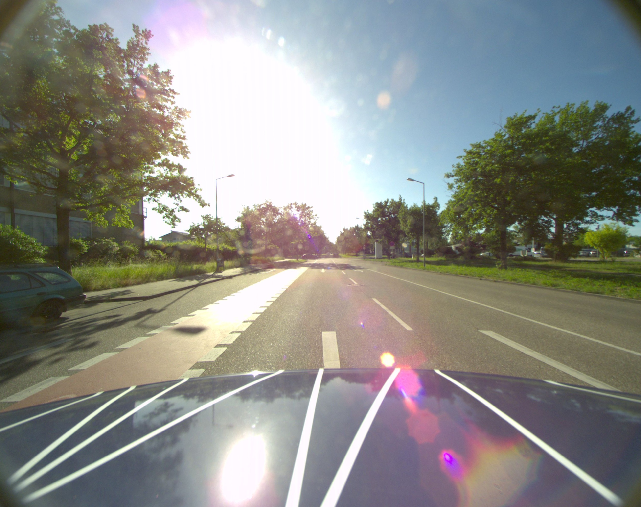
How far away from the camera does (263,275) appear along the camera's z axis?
17885 mm

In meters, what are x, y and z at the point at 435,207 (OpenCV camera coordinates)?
(13.01, -5.53, 25.75)

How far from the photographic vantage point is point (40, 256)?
432 inches

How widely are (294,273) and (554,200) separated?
53.5 feet

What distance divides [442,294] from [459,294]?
0.65 metres

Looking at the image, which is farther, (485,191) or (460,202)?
(460,202)

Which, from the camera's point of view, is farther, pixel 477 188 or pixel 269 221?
pixel 269 221

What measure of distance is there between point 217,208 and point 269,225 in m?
22.3

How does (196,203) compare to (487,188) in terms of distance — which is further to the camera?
(196,203)

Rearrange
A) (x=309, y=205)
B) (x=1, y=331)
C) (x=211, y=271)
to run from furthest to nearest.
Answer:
(x=309, y=205) > (x=211, y=271) > (x=1, y=331)

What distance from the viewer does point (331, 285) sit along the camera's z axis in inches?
442

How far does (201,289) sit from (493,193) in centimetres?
1699

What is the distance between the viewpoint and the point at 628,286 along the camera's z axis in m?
8.57

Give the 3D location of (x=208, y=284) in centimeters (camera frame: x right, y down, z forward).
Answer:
(-650, 163, 1286)

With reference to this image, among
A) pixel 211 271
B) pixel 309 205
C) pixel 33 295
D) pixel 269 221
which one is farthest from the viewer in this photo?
pixel 269 221

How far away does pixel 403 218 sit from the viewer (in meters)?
27.9

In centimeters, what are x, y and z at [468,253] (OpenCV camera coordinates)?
(2153, -33, 3302)

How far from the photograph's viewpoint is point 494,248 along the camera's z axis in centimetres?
2724

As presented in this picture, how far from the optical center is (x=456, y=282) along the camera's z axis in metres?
13.2

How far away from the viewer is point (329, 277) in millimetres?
14626

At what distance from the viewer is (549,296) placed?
349 inches

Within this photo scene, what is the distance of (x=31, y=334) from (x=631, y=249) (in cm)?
2972

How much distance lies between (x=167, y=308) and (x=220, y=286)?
183 inches
